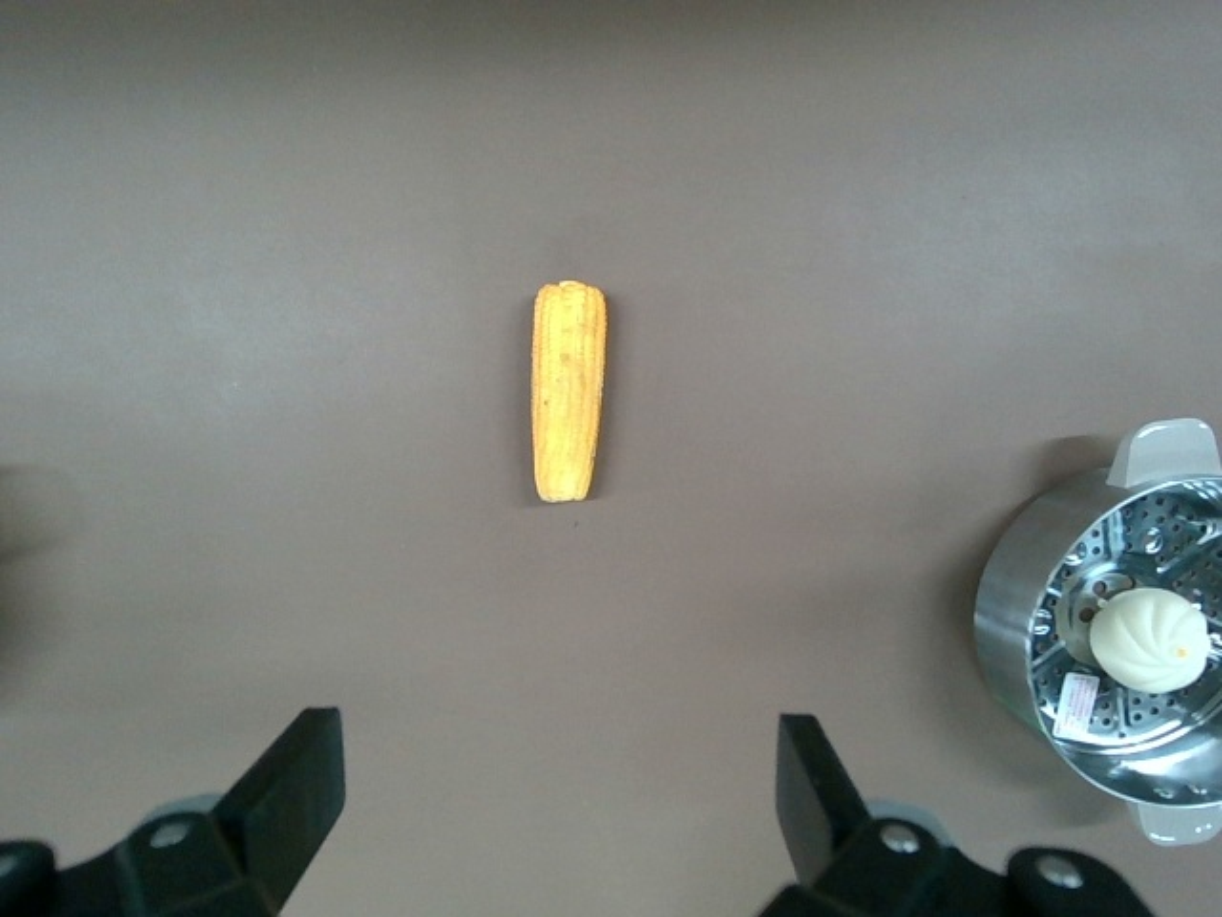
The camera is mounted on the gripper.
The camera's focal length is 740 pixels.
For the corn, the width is 4.8 cm.
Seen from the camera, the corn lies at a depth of 50.7 cm.
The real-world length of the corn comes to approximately 15.3 cm.
